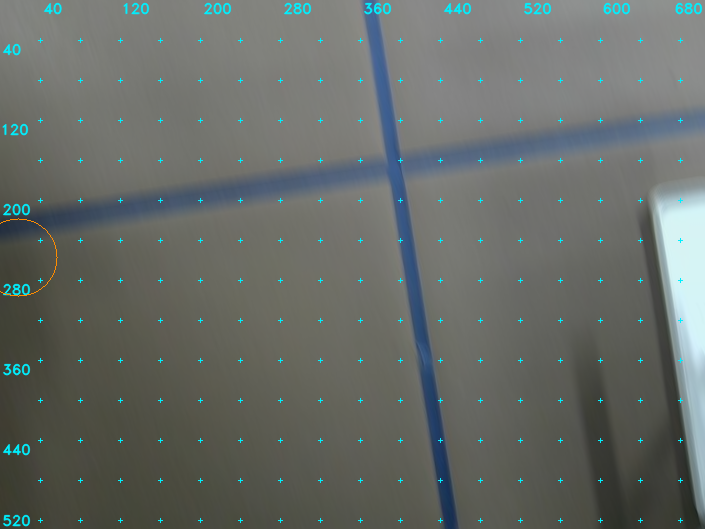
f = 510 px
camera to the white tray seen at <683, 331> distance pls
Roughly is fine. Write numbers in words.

Thirty-six centimetres.

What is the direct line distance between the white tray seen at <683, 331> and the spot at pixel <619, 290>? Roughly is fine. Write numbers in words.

Five centimetres.

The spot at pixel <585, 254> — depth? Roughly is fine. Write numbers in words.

Thirty-six centimetres.

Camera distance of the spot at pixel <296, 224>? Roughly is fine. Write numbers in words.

Thirty-six centimetres.

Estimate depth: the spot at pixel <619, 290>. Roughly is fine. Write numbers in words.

Thirty-six centimetres.

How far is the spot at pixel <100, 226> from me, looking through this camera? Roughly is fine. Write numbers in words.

Thirty-five centimetres.

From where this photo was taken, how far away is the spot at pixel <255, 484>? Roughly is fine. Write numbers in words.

Thirty-six centimetres.

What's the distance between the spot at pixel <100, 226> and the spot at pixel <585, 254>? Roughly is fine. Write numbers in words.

Thirty-four centimetres.

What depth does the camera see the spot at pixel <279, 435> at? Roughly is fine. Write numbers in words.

Thirty-six centimetres.

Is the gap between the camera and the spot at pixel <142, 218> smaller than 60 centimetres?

Yes.

